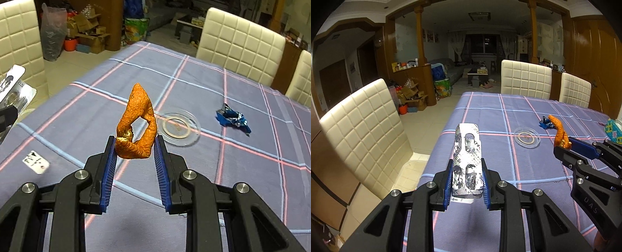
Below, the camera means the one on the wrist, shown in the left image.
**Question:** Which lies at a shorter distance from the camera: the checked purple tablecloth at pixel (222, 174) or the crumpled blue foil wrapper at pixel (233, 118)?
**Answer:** Looking at the checked purple tablecloth at pixel (222, 174) and the crumpled blue foil wrapper at pixel (233, 118), the camera sits closer to the checked purple tablecloth.

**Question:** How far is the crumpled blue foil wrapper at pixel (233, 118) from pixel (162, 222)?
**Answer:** Going straight from the crumpled blue foil wrapper at pixel (233, 118) to pixel (162, 222) covers 10.1 inches.

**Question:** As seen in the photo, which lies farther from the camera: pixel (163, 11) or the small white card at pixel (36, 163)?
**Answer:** Of pixel (163, 11) and the small white card at pixel (36, 163), the camera is farther from pixel (163, 11).

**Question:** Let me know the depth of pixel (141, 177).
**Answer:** In this image, the depth of pixel (141, 177) is roughly 9.9 inches.

